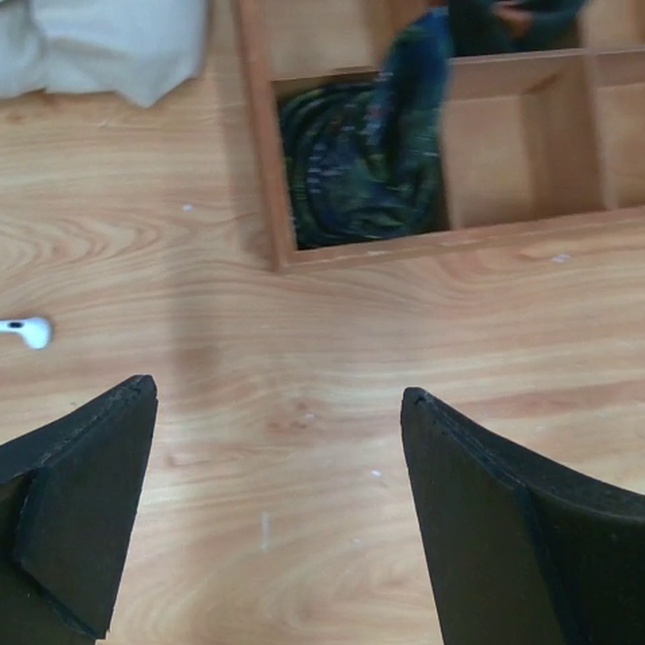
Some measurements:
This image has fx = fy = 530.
From the wrist camera, does the beige cloth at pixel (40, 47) show up left or right of the gripper? Left
How far apart are the fingertips and the white earbud? About 0.179 meters
Along the tool's pointing axis, how far past the tip is the beige cloth? About 0.167 meters
